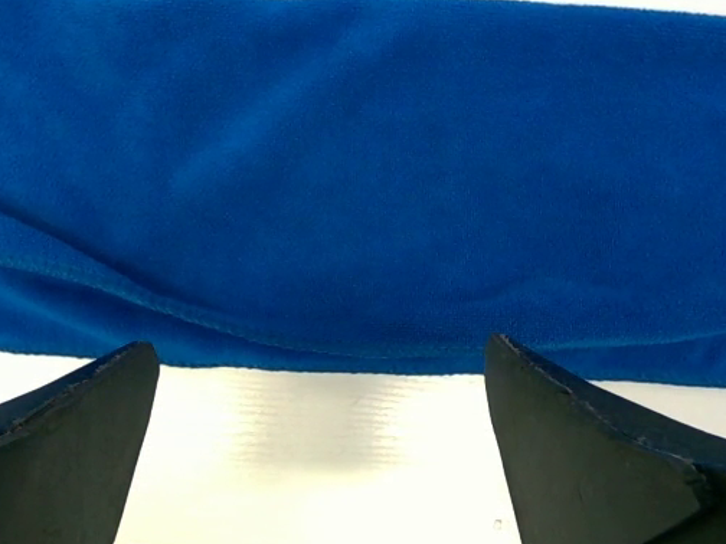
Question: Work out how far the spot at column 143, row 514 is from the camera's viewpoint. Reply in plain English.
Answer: Maybe 9.3 inches.

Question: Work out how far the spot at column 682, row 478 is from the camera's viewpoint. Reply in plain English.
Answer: Maybe 2.6 inches.

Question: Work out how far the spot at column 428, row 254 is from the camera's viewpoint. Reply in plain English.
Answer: Maybe 9.1 inches.

